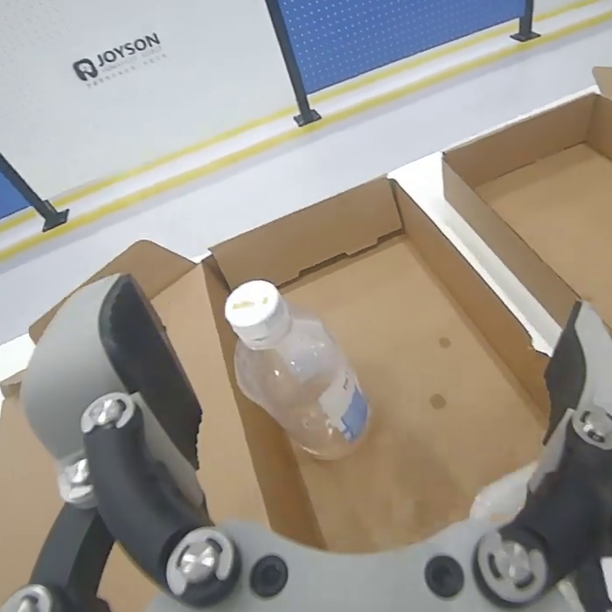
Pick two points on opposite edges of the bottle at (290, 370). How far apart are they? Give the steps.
Actual span ≈ 5.8 cm
Edge pixels: (259, 405), (327, 332)
Apparent span = sqrt((327 - 259)^2 + (405 - 332)^2) = 100 px
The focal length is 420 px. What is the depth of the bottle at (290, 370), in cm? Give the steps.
Depth = focal length * actual span / apparent span = 420 * 5.8 / 100 = 24.4 cm
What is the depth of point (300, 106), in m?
2.322
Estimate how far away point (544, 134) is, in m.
0.497
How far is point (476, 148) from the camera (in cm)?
47.3
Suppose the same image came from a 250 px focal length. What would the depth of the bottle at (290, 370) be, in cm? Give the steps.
Depth = focal length * actual span / apparent span = 250 * 5.8 / 100 = 14.5 cm
